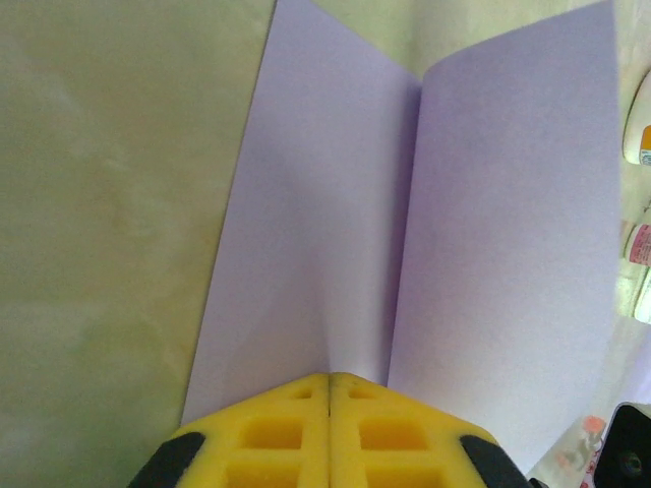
Depth estimate for pixel (270, 83), please. (in cm) Tell me briefly. About 6.3 cm from the camera.
Let me know the depth of pixel (413, 393). (in cm) Tell me briefly. Approximately 9.4 cm.
What's the distance from my viewpoint to pixel (249, 33) in cm? Tell me briefly. Around 5.8 cm.
Can you tell how far pixel (263, 273) is from the camera in cm? Tell me briefly. 7.3 cm, roughly.
Measure pixel (263, 273) to pixel (270, 83), straight line. (in cm) Tell me briefly. They're about 3.2 cm apart.
Can you see whether pixel (186, 235) or pixel (608, 361) is farther from the camera? Tell me briefly. Pixel (608, 361) lies farther out.
quick q: pixel (533, 60) under 3.3 cm from the cam? No
